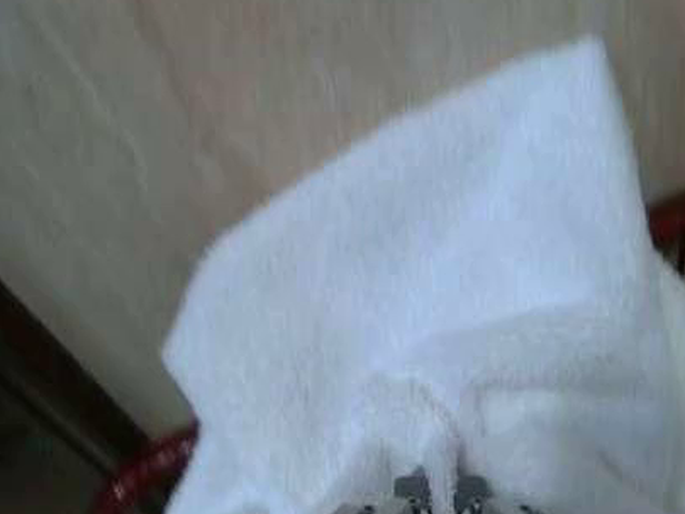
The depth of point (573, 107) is 0.220 m.
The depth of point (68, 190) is 0.279 m.
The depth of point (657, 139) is 0.249 m.
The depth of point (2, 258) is 0.307 m.
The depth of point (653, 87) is 0.233 m.
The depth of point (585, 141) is 0.215 m.
